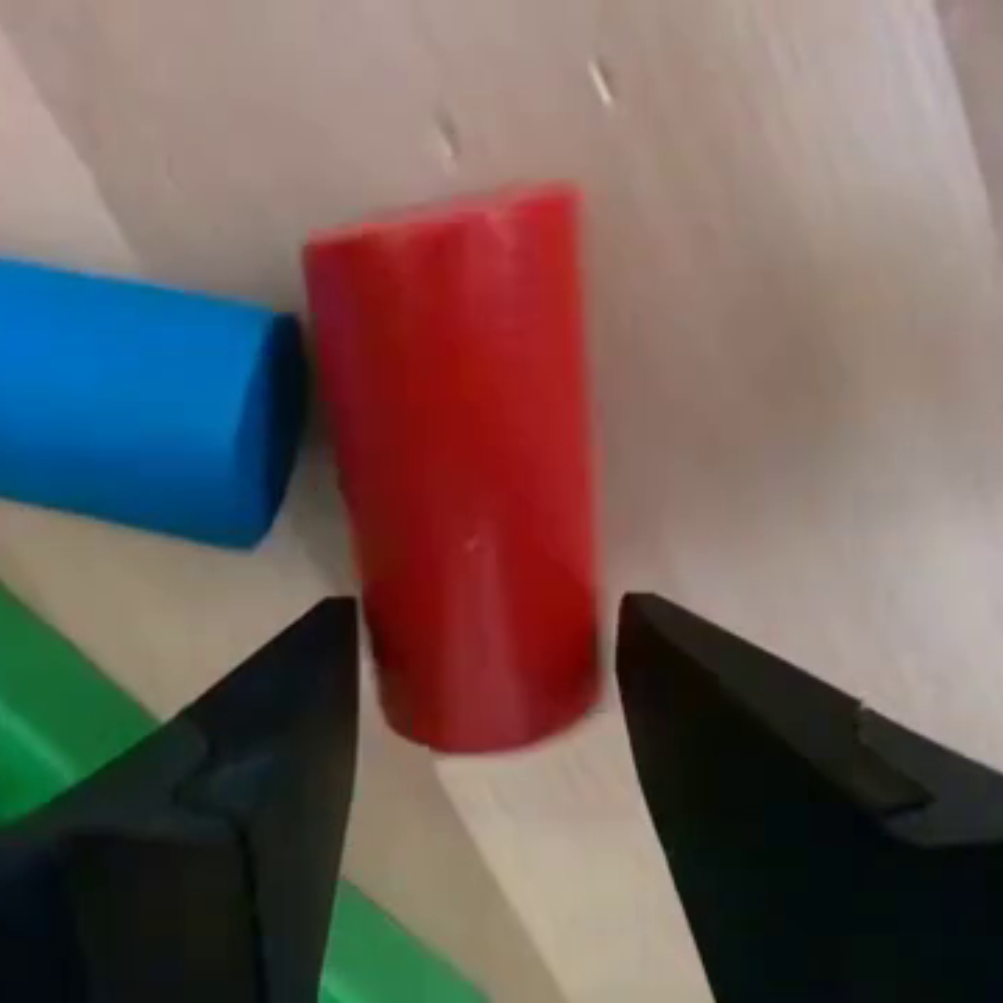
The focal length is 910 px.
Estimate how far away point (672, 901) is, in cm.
14.3
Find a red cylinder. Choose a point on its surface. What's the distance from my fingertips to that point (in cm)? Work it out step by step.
Where the fingertips would meet: pixel (495, 656), depth ≈ 10.9 cm
Red cylinder: pixel (447, 305), depth ≈ 8.8 cm
Forward = object depth - fingertip depth = 8.8 - 10.9 = -2.1 cm
Right of the fingertips ≈ -0.7 cm
Down from the fingertips ≈ -3.7 cm
Distance = √(forward² + right² + down²) = √((-2.1)² + (-0.7)² + (-3.7)²) = 4.3 cm
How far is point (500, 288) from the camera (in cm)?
8.8
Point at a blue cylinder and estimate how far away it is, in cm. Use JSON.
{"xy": [87, 394], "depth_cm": 9.8}
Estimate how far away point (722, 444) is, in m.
0.11
